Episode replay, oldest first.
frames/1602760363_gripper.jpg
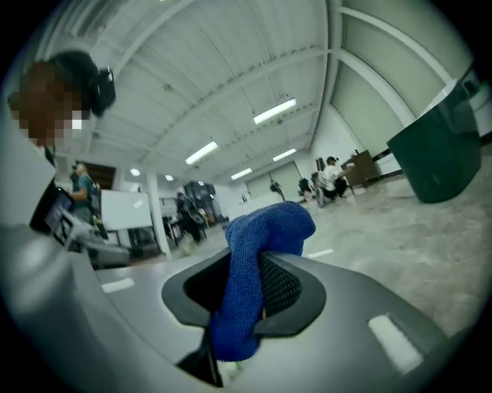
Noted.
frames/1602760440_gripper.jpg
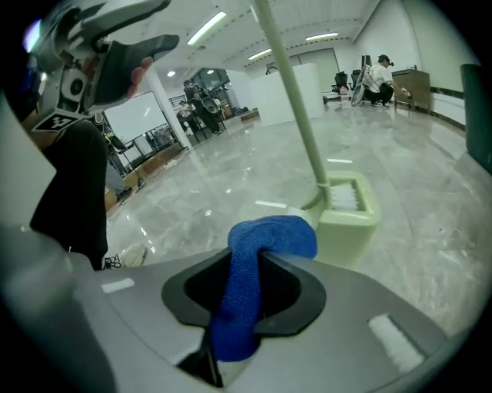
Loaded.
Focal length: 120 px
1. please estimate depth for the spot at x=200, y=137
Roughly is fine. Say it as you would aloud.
three hundred twenty-five centimetres
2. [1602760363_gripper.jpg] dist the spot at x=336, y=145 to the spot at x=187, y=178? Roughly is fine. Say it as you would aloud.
five hundred seventy centimetres
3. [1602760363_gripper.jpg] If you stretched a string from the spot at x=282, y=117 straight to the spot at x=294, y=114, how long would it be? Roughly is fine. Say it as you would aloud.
forty centimetres
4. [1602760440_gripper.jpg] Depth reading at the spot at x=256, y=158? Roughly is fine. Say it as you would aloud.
fifty-eight centimetres
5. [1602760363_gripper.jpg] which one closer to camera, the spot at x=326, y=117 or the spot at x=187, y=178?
the spot at x=326, y=117
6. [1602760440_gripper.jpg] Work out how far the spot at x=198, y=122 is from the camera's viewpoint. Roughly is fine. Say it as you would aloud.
three hundred five centimetres
